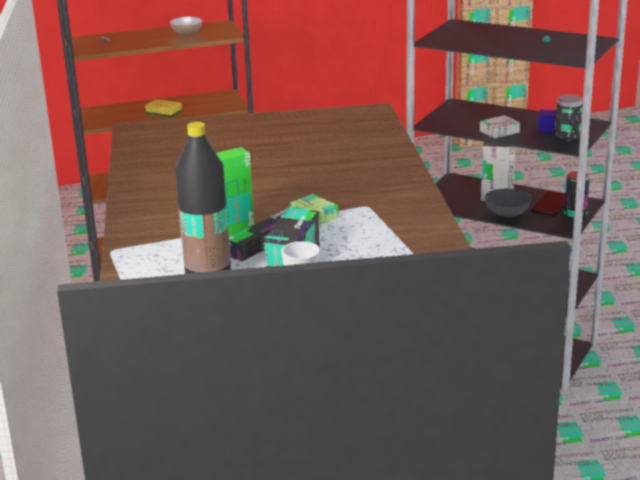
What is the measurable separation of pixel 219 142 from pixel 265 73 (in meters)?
2.189

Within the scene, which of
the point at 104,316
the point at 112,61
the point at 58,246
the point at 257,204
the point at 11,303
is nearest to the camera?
the point at 104,316

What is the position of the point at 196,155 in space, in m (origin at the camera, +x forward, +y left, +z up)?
(2.052, 0.218, 0.149)

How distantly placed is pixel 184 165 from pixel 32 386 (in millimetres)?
599

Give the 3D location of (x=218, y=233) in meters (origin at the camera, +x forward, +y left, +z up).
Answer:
(2.113, 0.184, 0.012)

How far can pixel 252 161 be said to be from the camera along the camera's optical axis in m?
2.716

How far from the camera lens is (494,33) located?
3296mm

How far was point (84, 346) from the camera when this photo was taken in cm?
167.3

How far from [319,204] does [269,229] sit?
16.2cm

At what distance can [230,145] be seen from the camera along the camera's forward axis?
110.67 inches

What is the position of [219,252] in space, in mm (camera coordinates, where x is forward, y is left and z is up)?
(2129, 184, -23)

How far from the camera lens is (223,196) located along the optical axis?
6.888 feet

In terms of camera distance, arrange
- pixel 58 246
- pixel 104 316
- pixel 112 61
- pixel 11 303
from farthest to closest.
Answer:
pixel 112 61 > pixel 58 246 > pixel 11 303 > pixel 104 316

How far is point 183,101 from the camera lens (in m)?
3.716

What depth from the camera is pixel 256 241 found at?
7.451 feet

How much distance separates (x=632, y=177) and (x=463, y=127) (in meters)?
1.739

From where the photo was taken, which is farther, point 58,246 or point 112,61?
point 112,61

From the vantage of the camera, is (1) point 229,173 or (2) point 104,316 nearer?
(2) point 104,316

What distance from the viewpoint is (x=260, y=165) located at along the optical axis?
8.834 ft

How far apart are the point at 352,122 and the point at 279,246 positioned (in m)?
0.837

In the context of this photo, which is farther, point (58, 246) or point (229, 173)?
point (58, 246)

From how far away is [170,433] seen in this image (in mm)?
1757

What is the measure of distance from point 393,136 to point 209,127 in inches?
18.39
